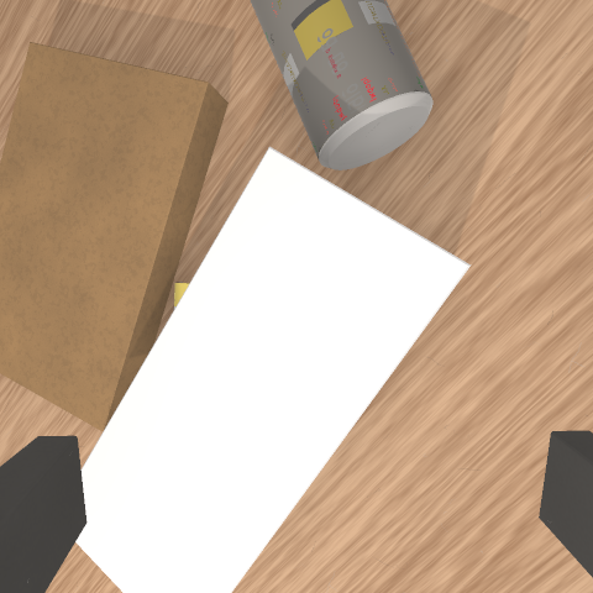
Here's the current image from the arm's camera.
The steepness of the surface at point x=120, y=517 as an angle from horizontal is 0°.
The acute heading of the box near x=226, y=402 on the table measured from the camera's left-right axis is 56°.
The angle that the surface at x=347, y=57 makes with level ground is 2°.
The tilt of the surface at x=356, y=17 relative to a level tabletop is 22°.
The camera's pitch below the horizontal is 75°.
